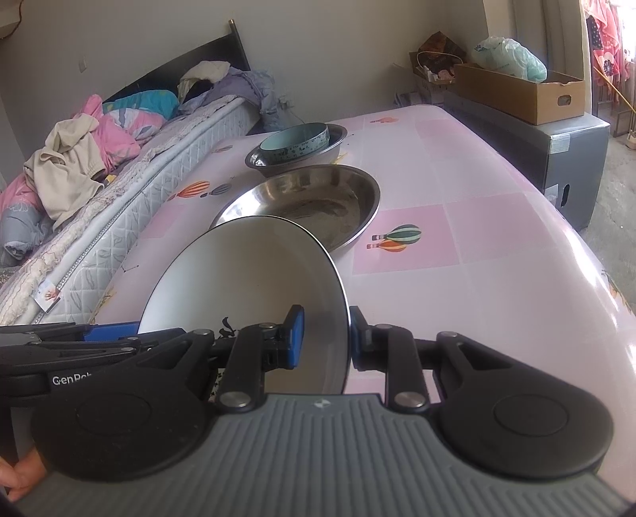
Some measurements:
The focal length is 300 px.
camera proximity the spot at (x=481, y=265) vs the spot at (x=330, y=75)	spot at (x=481, y=265)
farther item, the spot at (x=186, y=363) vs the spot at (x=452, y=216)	spot at (x=452, y=216)
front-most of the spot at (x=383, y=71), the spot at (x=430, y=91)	spot at (x=430, y=91)
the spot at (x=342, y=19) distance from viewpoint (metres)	1.45
